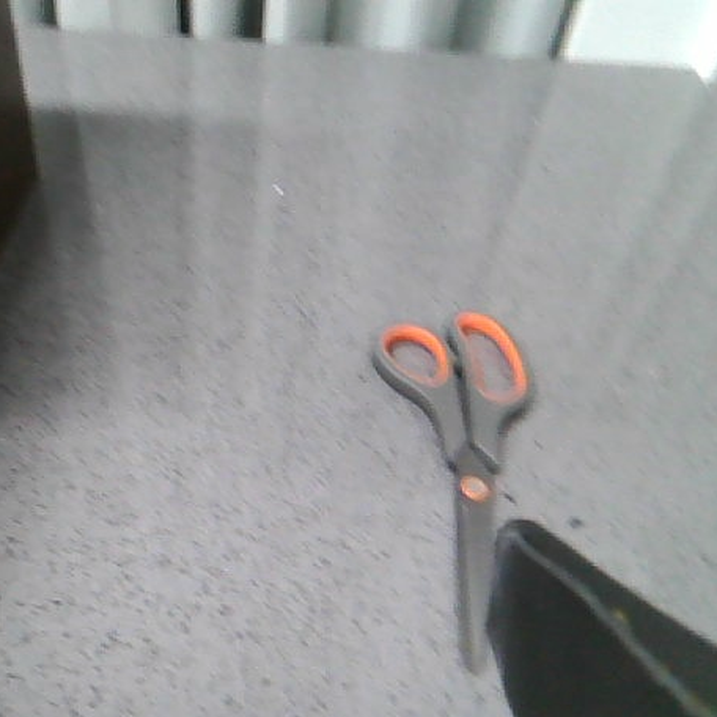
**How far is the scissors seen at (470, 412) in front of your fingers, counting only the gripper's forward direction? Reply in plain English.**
I'd say 235 mm.

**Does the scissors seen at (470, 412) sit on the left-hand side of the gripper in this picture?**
no

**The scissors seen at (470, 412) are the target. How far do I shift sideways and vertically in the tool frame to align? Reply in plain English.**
You'd move 108 mm to the right and 81 mm down.

